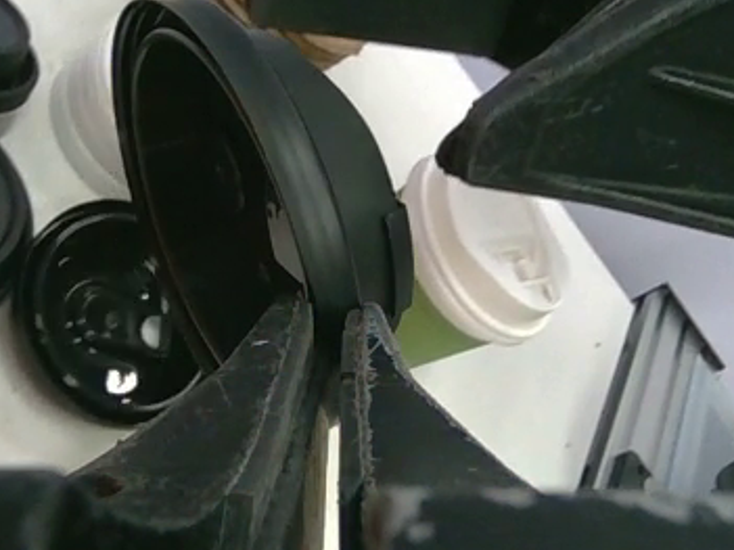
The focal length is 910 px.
### closest to cam between point 718,283 and point 264,289?
point 264,289

### How far is point 500,316 from point 270,70?
242 millimetres

### Range to point 597,124?
149 millimetres

### Quick check: how far is point 718,283 from point 597,124?
661 millimetres

### What depth does the camera see point 500,316 at?
369 millimetres

### How far from the camera would you say point 494,266 is?
365 millimetres

